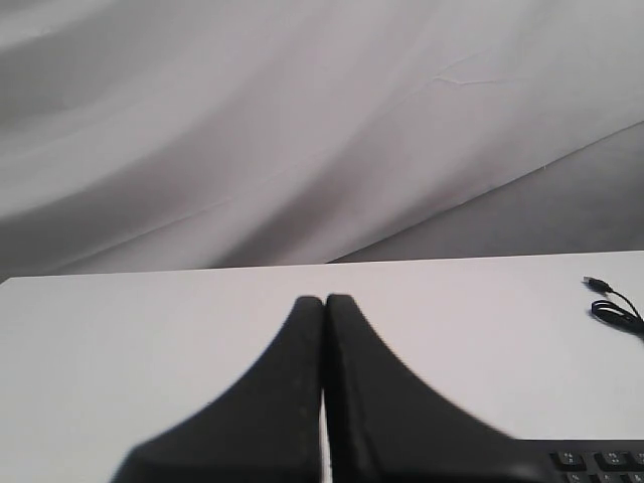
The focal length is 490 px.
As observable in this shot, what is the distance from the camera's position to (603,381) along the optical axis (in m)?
0.350

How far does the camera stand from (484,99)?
0.648m

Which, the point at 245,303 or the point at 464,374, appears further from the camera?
the point at 245,303

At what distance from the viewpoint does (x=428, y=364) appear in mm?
397

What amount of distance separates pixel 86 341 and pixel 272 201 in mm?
318

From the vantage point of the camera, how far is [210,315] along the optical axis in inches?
19.67

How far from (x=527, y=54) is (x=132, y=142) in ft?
1.750

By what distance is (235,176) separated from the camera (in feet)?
2.318

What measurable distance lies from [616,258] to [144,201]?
0.604 meters

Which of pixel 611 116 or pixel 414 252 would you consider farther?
pixel 414 252

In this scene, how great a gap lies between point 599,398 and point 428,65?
435 mm

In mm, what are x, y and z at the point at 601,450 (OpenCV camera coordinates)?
(151, 124, 269)

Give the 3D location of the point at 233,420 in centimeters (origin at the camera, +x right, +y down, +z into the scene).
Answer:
(-1.1, 2.6, 6.5)

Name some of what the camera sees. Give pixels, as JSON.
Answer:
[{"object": "cable", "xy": [613, 307]}]

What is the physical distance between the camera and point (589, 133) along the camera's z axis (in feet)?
2.181

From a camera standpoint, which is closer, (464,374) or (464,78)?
(464,374)

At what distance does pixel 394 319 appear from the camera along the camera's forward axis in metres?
0.459

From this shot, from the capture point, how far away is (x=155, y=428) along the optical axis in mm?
371
